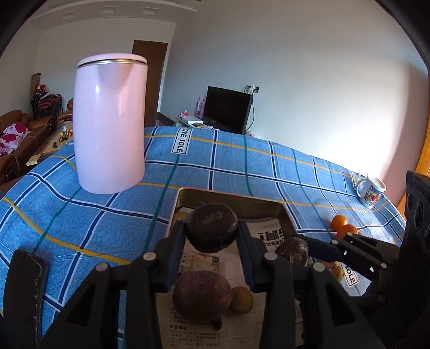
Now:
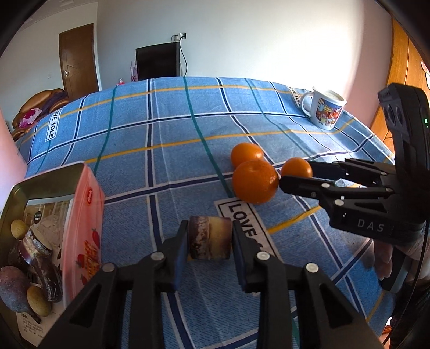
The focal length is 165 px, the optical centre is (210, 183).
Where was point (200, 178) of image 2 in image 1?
[320, 229]
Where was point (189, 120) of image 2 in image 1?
[299, 188]
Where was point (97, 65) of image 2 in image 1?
[162, 87]
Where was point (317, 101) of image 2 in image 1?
[367, 187]
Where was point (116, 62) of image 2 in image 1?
[182, 91]
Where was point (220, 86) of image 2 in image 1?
[314, 165]
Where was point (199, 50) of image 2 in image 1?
[268, 108]
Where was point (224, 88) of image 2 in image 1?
[316, 167]
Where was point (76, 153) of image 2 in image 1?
[219, 182]
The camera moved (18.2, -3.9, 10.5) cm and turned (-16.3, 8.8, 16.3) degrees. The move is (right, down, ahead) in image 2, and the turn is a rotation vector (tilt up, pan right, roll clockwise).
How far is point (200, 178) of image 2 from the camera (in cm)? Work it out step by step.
Same point in image 1: (320, 229)
Lens distortion: too large to triangulate
Depth by eye ≈ 18.1 cm
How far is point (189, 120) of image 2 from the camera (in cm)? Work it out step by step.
Same point in image 1: (299, 188)
Lens distortion: too large to triangulate
Depth by eye ≈ 27.2 cm
